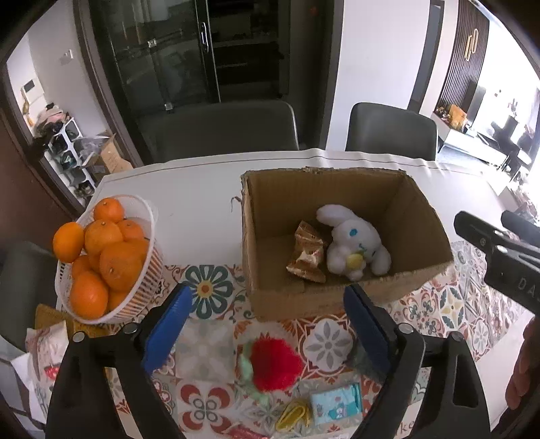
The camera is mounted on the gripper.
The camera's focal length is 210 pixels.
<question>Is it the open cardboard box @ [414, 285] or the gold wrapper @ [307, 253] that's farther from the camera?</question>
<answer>The gold wrapper.</answer>
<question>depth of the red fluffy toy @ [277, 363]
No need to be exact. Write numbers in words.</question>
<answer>Eight inches.</answer>
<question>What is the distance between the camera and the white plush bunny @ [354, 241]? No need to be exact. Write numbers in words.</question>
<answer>Eleven inches.</answer>
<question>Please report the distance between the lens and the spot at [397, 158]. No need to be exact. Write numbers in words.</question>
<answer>Nineteen inches.</answer>
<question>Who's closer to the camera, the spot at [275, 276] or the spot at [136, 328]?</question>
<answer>The spot at [136, 328].</answer>
